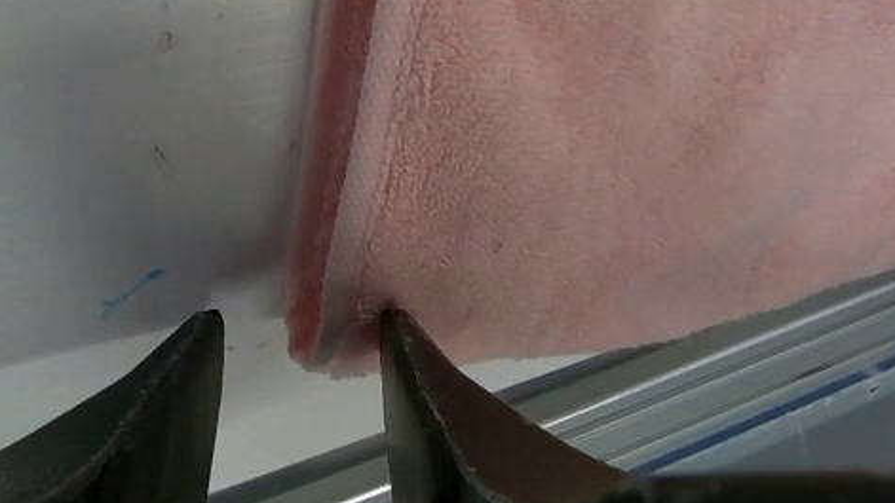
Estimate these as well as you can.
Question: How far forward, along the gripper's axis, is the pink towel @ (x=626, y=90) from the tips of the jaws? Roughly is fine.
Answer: The forward distance from the fingertips along the tool axis to the pink towel @ (x=626, y=90) is 0.03 meters.

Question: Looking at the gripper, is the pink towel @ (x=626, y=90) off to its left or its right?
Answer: To grasp the pink towel @ (x=626, y=90), the jaws have to slide right.

